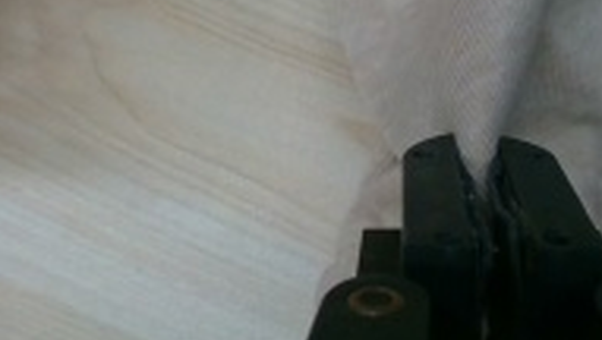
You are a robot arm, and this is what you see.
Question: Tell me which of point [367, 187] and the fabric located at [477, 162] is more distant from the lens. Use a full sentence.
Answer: Of the two, point [367, 187] and the fabric located at [477, 162], the farther is point [367, 187].

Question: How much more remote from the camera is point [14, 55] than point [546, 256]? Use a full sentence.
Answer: The extra depth of point [14, 55] over point [546, 256] is 10.9 cm.

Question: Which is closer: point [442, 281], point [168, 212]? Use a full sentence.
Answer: Of point [442, 281] and point [168, 212], the camera is closer to point [442, 281].

